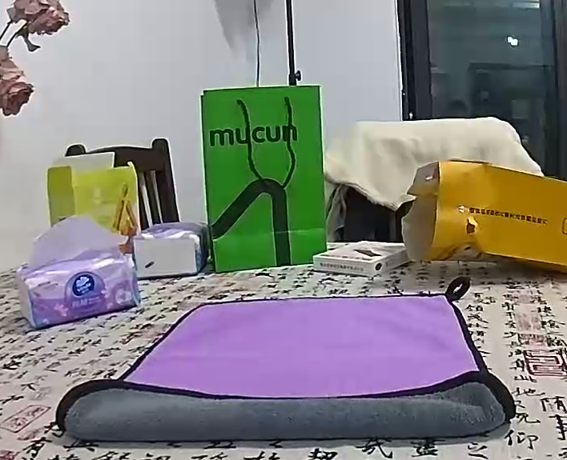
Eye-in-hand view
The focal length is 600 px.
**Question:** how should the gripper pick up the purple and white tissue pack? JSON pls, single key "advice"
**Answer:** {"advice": "Grip the sides of the pack gently, since it's soft and will crush, and keep clear of the tissue sticking out of the top."}

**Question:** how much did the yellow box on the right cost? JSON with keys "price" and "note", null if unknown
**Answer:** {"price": null, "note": "Can't tell the price from the photo."}

**Question:** Tell me if point (x=464, y=84) is farther away than point (x=247, y=425).
**Answer:** Yes

**Question:** Which is the closer of the two, point (x=22, y=327) or point (x=524, y=30)?
**Answer:** Point (x=22, y=327)

**Question:** Find which of point (x=287, y=110) and the towel seen at (x=297, y=361) lies farther from the camera.
**Answer:** Point (x=287, y=110)

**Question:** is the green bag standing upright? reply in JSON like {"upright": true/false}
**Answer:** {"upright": true}

